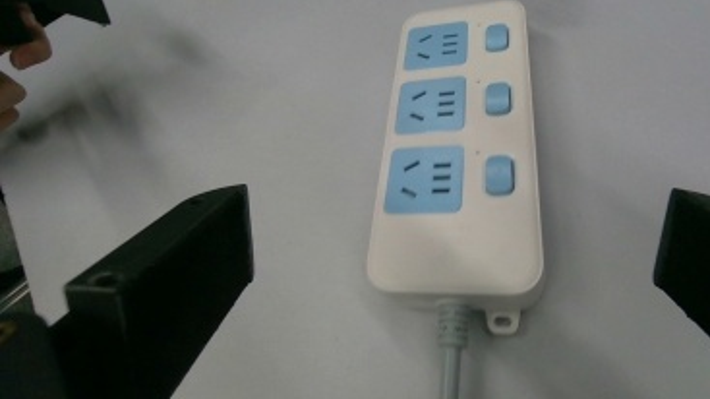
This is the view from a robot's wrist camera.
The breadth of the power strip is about 7 centimetres.
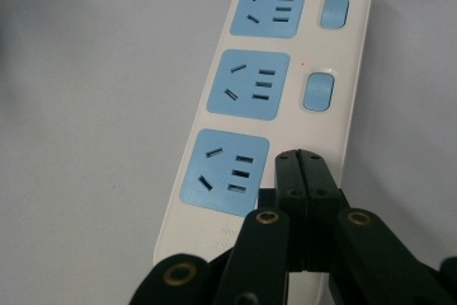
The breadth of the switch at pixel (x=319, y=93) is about 1 centimetre.
